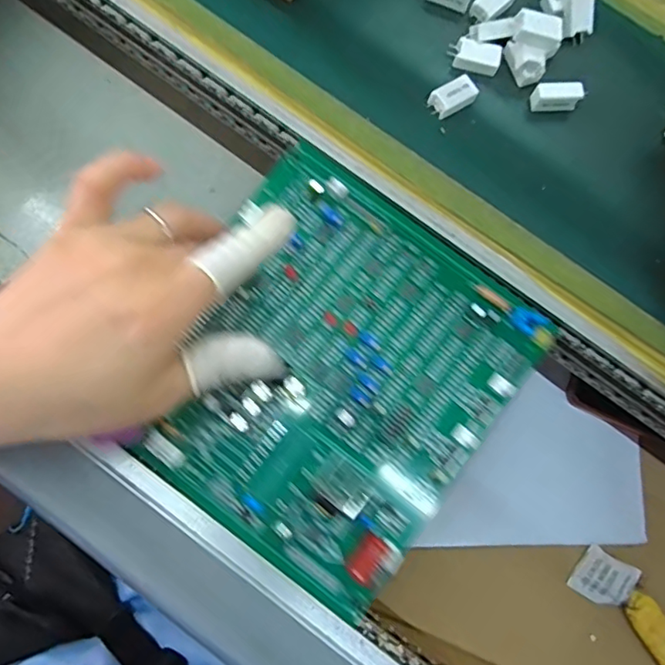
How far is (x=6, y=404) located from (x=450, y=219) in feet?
0.745

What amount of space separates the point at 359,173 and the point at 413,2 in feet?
0.369

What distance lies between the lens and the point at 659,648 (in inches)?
14.50

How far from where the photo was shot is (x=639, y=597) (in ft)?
1.226

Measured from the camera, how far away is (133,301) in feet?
0.666

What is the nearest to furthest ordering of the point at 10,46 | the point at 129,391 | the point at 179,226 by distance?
the point at 129,391, the point at 179,226, the point at 10,46

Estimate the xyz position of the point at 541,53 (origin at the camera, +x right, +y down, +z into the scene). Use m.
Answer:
(0.114, -0.153, 0.303)

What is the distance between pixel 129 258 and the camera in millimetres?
213

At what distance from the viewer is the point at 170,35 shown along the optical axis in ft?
1.048

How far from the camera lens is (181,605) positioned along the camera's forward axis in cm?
31.2

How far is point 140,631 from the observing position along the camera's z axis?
1.201 feet

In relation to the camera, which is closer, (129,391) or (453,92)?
(129,391)

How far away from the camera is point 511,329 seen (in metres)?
0.297

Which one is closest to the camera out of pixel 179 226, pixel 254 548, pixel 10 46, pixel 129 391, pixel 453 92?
pixel 129 391

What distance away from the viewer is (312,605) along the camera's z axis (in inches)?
10.66

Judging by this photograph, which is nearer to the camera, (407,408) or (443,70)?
(407,408)

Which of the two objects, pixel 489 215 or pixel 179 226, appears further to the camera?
pixel 489 215

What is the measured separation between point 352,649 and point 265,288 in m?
0.185

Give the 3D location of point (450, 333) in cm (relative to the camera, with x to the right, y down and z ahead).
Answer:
(6.4, 0.1, 30.0)

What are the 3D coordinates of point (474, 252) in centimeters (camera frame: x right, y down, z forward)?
(7.8, -4.4, 30.3)

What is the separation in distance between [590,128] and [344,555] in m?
0.274

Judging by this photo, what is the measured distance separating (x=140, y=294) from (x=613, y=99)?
292mm

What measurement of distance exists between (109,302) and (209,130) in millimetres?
276
